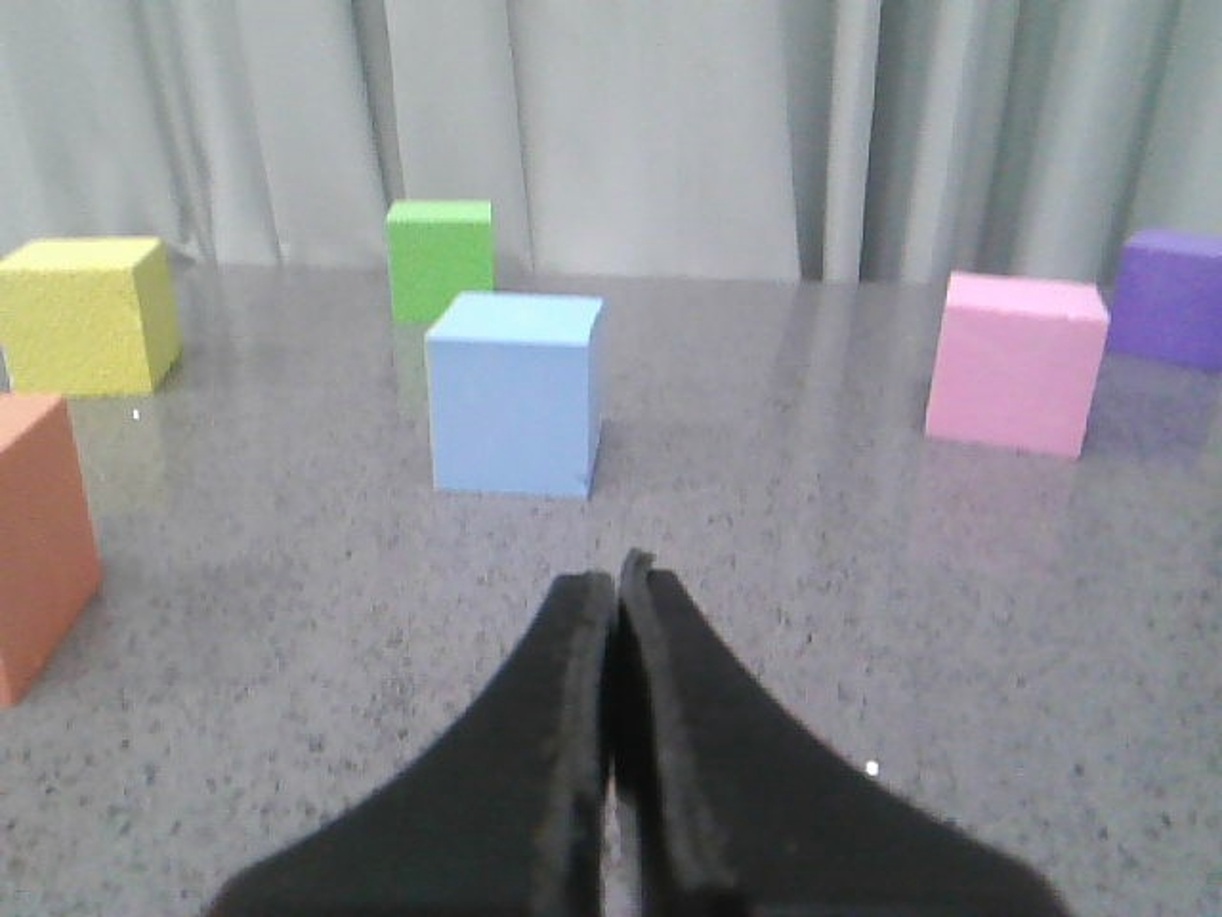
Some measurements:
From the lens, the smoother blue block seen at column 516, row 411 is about 34.6 cm away.
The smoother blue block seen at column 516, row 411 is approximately 6.2 cm in width.
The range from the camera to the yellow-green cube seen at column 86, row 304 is 43.0 cm.
